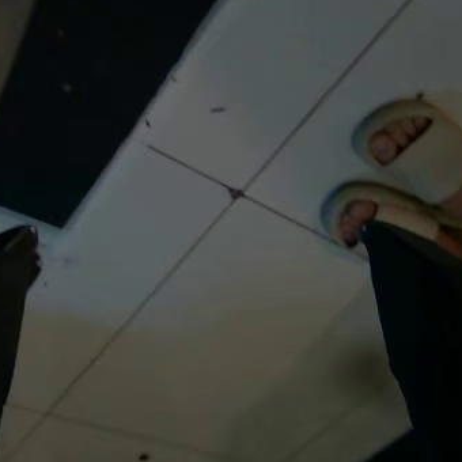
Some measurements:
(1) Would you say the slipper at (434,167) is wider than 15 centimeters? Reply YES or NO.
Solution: NO
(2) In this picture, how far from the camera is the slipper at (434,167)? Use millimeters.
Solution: 689
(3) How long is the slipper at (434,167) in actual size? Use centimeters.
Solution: 13.8
